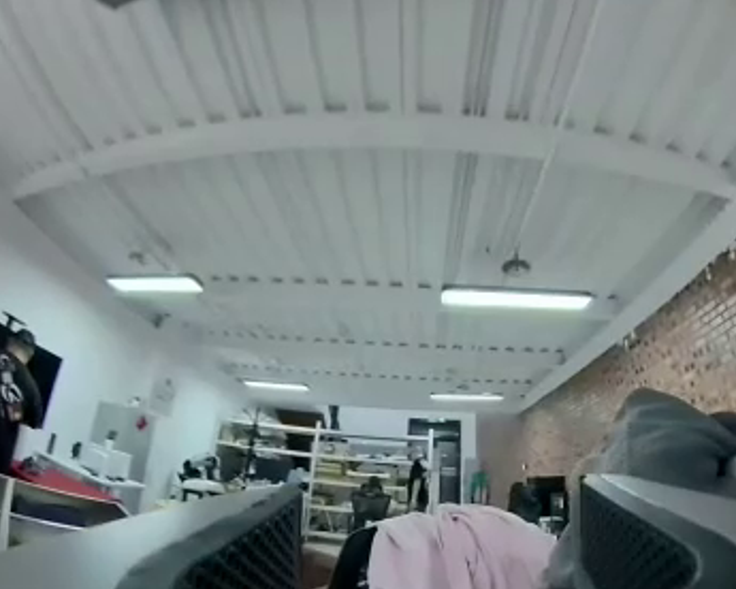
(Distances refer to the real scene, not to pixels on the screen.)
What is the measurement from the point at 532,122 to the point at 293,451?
16.908ft

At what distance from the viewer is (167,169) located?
2.24 metres

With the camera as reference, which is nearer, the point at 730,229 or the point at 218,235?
the point at 730,229

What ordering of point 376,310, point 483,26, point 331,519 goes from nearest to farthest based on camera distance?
point 483,26, point 376,310, point 331,519

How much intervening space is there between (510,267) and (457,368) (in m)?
2.94

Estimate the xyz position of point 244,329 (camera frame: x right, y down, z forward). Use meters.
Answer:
(-1.798, 0.487, 4.667)

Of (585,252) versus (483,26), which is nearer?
(483,26)

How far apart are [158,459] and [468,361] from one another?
184.42 inches

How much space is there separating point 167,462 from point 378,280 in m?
4.13

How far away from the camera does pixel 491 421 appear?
4755 millimetres

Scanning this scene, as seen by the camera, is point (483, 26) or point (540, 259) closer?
point (483, 26)

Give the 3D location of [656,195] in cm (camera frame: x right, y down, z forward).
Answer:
(188.8, -73.6, 158.3)

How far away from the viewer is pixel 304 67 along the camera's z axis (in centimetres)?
151.8

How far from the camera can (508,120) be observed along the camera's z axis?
1512mm

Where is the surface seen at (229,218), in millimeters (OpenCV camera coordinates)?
(-1147, -622, 2640)

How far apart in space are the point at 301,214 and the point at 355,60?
124.3cm

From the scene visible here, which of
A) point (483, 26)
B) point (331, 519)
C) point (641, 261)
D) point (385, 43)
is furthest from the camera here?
point (331, 519)

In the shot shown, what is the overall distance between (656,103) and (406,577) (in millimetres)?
2175

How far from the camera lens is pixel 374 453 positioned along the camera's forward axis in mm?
4784

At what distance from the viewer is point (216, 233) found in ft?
9.34

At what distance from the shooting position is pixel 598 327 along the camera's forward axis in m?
3.15

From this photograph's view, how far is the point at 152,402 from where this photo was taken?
414.3cm

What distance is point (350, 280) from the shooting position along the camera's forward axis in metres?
3.19
